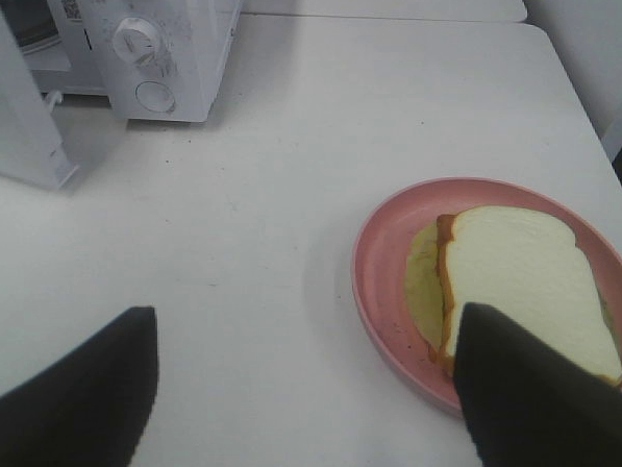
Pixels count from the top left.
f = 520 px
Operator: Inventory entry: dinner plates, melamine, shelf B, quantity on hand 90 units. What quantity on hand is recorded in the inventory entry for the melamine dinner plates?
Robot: The recorded quantity on hand is 90 units.
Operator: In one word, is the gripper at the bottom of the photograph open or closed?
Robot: Open
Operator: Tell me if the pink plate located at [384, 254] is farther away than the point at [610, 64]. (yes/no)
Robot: no
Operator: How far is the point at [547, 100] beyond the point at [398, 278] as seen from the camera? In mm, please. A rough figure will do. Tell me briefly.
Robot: It's 171 millimetres farther away.
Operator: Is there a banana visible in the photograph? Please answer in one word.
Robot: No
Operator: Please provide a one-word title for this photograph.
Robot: Lunch
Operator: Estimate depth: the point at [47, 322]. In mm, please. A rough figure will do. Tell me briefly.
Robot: Around 390 millimetres.
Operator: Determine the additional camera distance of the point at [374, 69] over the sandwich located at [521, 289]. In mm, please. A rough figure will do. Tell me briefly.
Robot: 257 millimetres.
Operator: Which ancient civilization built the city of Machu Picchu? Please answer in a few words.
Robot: The Inca civilization
